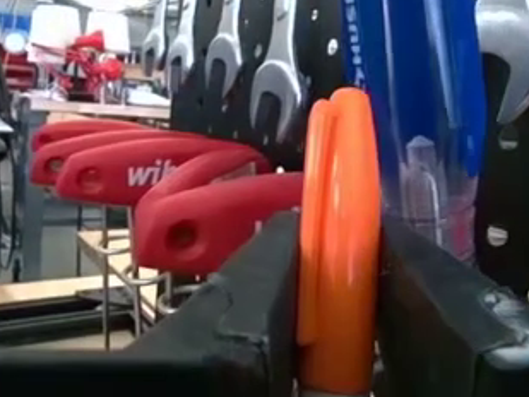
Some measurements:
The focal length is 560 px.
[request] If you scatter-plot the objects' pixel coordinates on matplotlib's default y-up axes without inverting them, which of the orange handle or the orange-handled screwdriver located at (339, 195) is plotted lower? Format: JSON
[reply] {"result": "the orange-handled screwdriver"}
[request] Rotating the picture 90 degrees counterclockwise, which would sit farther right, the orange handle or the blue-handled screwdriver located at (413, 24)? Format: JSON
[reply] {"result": "the orange handle"}
